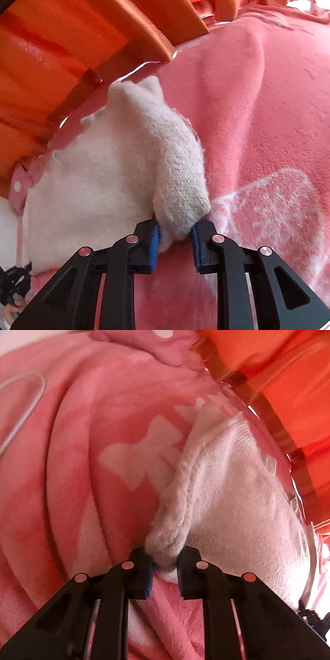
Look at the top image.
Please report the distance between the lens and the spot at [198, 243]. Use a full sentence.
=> Judging by eye, the spot at [198, 243] is 7.5 cm from the camera.
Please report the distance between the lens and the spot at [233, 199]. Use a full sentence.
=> Judging by eye, the spot at [233, 199] is 10.3 cm from the camera.
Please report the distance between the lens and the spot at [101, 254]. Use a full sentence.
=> Judging by eye, the spot at [101, 254] is 6.9 cm from the camera.
